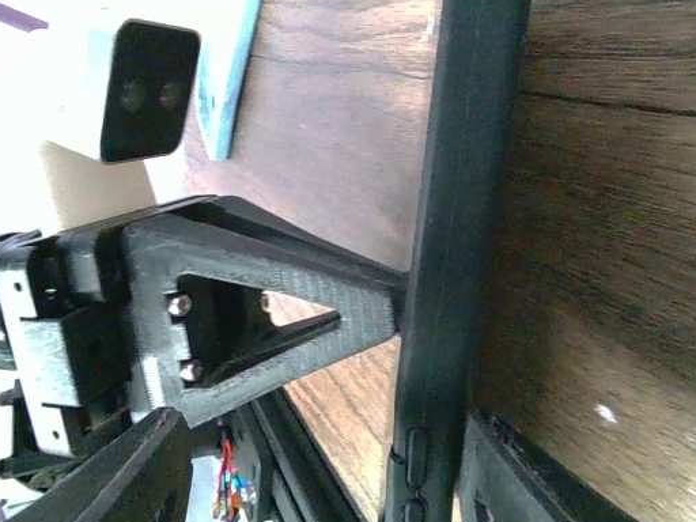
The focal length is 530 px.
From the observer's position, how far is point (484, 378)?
0.509 ft

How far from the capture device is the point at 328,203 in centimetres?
24.3

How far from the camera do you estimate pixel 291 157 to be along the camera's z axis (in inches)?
11.15

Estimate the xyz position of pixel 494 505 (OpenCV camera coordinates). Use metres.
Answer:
(0.022, 0.036, 0.081)

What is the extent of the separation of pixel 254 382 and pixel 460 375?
7.9 centimetres

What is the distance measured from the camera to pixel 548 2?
0.126 meters

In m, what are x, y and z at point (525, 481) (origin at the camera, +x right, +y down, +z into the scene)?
(0.023, 0.028, 0.070)

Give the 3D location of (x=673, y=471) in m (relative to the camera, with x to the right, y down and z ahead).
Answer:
(0.063, 0.041, 0.107)

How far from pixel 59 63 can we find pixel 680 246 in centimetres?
16.1

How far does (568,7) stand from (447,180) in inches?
2.44

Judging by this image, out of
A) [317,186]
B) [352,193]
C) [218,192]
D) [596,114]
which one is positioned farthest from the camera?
[218,192]

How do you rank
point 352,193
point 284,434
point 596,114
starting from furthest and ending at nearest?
point 284,434
point 352,193
point 596,114

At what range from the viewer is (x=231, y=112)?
1.209 feet

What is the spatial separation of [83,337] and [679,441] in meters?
0.145

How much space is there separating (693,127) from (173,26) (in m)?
0.139

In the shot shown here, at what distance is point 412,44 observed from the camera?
17.6 centimetres

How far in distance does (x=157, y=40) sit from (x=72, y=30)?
0.023 meters

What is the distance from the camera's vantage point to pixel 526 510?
0.227ft

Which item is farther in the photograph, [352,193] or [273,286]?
[352,193]

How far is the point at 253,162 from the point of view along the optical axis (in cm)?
34.6

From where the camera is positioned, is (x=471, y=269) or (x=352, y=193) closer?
(x=471, y=269)

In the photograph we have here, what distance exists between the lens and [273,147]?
0.307 meters

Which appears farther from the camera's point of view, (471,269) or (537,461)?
(471,269)
